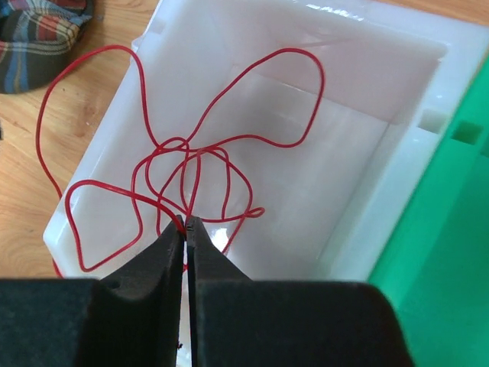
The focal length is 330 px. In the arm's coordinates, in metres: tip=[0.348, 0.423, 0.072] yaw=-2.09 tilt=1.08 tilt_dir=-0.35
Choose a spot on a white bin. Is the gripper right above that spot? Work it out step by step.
White bin: pixel (400, 55)
Spot straight below the gripper: (217, 229)
Offset right in the image ≈ 0.089 m
Offset up in the image ≈ 0.061 m
Image right, in the arm's axes = (cos(yaw), sin(yaw)) = (cos(-2.09), sin(-2.09)) = (-0.496, -0.868)
Image up, in the arm's axes = (-sin(yaw), cos(yaw)) = (0.868, -0.496)
Move = offset right × image right + offset up × image up = 0.089 × (-0.496, -0.868) + 0.061 × (0.868, -0.496) = (0.009, -0.108) m
Goal = tip + move = (0.348, 0.423) + (0.009, -0.108) = (0.357, 0.315) m
Length of the move = √(0.009² + (-0.108)²) = 0.108 m
Lined up (within 0.02 m)? 0.108 ≥ 0.02, so no
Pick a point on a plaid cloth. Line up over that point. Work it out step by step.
Plaid cloth: pixel (4, 38)
Spot straight below the gripper: (217, 229)
Offset right in the image ≈ -0.172 m
Offset up in the image ≈ 0.154 m
Image right, in the arm's axes = (cos(yaw), sin(yaw)) = (cos(-2.09), sin(-2.09)) = (-0.496, -0.868)
Image up, in the arm's axes = (-sin(yaw), cos(yaw)) = (0.868, -0.496)
Move = offset right × image right + offset up × image up = -0.172 × (-0.496, -0.868) + 0.154 × (0.868, -0.496) = (0.219, 0.073) m
Goal = tip + move = (0.348, 0.423) + (0.219, 0.073) = (0.567, 0.496) m
Length of the move = √(0.219² + 0.073²) = 0.231 m
Already lined up (within 0.02 m)? 0.231 ≥ 0.02, so no
